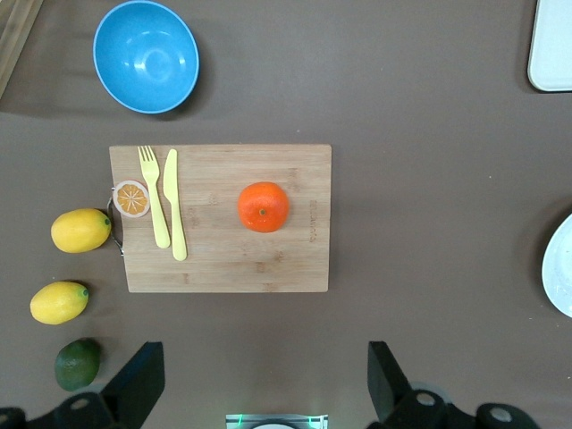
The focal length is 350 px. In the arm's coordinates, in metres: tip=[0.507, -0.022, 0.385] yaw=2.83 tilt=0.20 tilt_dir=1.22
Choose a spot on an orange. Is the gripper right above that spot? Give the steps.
Orange: at (263, 201)
Where the gripper would land: (282, 192)
Error right in the picture ~ -0.028 m
Error up in the picture ~ -0.006 m
Picture right, in the arm's axes = (cos(yaw), sin(yaw)) = (cos(2.83), sin(2.83)) = (-0.952, 0.307)
Picture up, in the arm's axes = (-sin(yaw), cos(yaw)) = (-0.307, -0.952)
Move = error right * picture right + error up * picture up = -0.028 * (-0.952, 0.307) + (-0.006) * (-0.307, -0.952) = (0.028, -0.003) m
Target = tip + move = (0.507, -0.022) + (0.028, -0.003) = (0.535, -0.025) m
Distance to move = sqrt(0.028**2 + (-0.003)**2) = 0.028 m
Lined up (within 0.02 m)? 0.028 >= 0.02, so no
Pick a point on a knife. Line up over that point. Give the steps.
Knife: at (170, 176)
Where the gripper would land: (282, 192)
Error right in the picture ~ -0.169 m
Error up in the picture ~ 0.023 m
Picture right, in the arm's axes = (cos(yaw), sin(yaw)) = (cos(2.83), sin(2.83)) = (-0.952, 0.307)
Picture up, in the arm's axes = (-sin(yaw), cos(yaw)) = (-0.307, -0.952)
Move = error right * picture right + error up * picture up = -0.169 * (-0.952, 0.307) + 0.023 * (-0.307, -0.952) = (0.154, -0.074) m
Target = tip + move = (0.507, -0.022) + (0.154, -0.074) = (0.661, -0.096) m
Distance to move = sqrt(0.154**2 + (-0.074)**2) = 0.171 m
Lined up before the move (within 0.02 m)? 0.171 >= 0.02, so no
